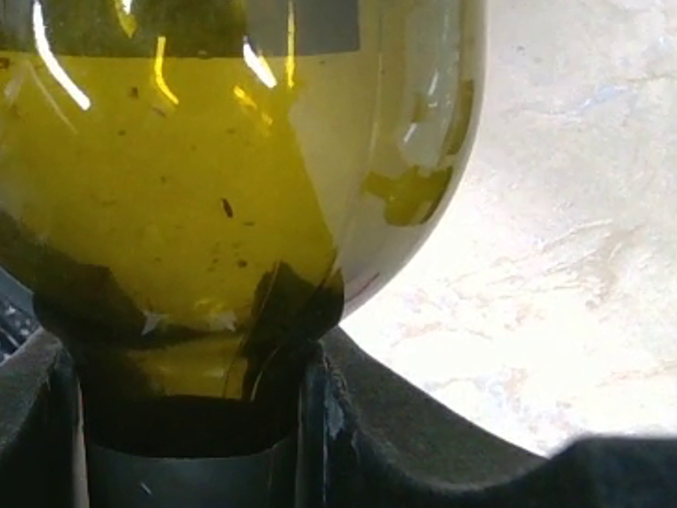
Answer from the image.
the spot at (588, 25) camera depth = 332 mm
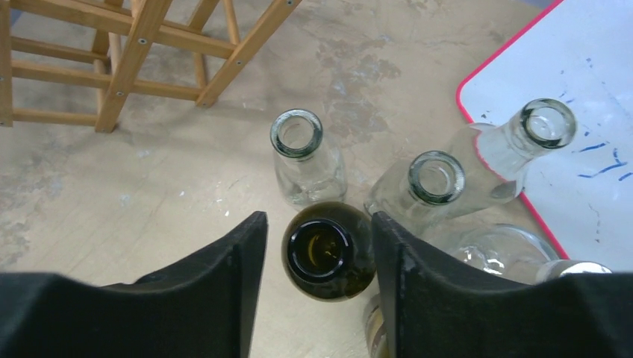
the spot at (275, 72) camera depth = 474 mm
